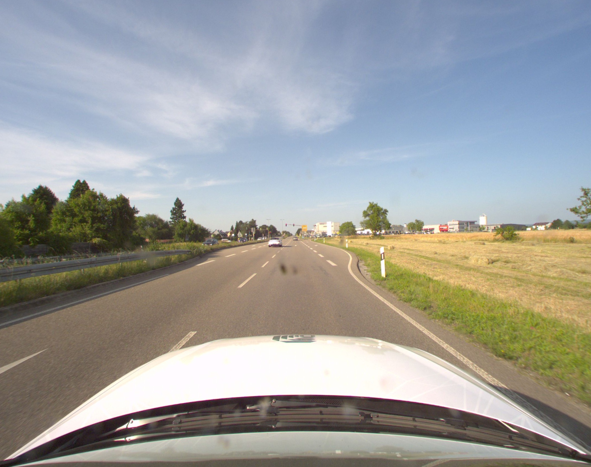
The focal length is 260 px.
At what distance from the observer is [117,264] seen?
9671mm

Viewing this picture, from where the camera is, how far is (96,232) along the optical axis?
121 ft

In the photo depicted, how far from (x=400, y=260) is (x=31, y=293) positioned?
17536mm

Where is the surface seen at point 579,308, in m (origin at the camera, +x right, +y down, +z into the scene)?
(6.49, 1.69, 6.09)

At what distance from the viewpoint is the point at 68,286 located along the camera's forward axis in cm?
671

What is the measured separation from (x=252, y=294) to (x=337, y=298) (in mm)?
2231

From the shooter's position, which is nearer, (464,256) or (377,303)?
(377,303)

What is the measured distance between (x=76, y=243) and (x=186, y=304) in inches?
1405

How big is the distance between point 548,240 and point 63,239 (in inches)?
2157

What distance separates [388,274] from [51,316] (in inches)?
378

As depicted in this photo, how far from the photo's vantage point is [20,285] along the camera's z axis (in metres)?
5.63

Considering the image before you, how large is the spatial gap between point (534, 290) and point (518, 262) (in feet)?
20.9

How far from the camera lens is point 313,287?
7.77 metres

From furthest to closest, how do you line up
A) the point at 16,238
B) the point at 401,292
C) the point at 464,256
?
the point at 16,238
the point at 464,256
the point at 401,292

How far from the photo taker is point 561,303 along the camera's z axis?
255 inches

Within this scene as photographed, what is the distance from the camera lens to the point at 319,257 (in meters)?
19.0

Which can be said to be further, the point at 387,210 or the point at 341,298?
the point at 387,210

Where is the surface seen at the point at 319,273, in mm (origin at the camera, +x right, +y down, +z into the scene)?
(959, 1593, 10498)

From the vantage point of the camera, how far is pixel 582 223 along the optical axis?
59.5 feet

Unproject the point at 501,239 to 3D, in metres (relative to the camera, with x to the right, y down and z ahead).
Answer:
(25.34, 0.76, 32.65)

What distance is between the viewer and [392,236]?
6764cm

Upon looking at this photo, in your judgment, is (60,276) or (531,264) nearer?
(60,276)

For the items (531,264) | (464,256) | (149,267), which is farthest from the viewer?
(464,256)
